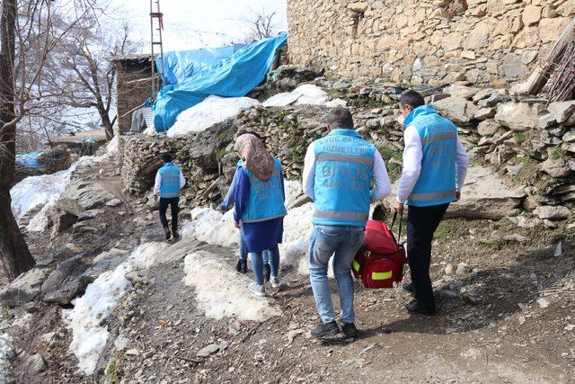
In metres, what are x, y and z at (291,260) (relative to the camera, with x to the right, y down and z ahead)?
(0.05, 0.79, 5.38)

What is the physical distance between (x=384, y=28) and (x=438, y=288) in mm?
7193

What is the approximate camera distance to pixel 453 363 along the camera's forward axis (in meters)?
2.94

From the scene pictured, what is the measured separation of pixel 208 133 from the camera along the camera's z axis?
1086 centimetres

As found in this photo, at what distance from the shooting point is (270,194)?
4316mm

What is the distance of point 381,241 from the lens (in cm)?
342

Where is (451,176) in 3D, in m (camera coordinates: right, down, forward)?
(1.19, -0.11, 3.39)

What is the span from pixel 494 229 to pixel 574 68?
1.93 metres

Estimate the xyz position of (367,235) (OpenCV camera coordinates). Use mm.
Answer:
(590, 320, 3463)

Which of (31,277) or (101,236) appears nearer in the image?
(31,277)

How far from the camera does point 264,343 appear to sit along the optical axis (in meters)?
3.72

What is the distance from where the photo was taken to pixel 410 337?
3311mm

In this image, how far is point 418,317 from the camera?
3590mm

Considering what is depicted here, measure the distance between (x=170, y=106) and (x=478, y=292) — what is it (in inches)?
413

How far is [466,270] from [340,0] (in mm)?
8815

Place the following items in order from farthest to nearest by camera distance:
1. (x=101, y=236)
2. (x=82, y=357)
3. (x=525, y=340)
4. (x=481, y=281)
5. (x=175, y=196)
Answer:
1. (x=101, y=236)
2. (x=175, y=196)
3. (x=82, y=357)
4. (x=481, y=281)
5. (x=525, y=340)

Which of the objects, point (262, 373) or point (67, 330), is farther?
point (67, 330)

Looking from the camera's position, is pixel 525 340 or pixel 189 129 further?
pixel 189 129

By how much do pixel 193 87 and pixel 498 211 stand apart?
9.90 metres

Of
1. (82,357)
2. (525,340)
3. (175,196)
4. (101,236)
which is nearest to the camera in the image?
(525,340)

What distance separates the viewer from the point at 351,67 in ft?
36.3

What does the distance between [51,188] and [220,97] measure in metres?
7.63

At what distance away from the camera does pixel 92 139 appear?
25.8 metres
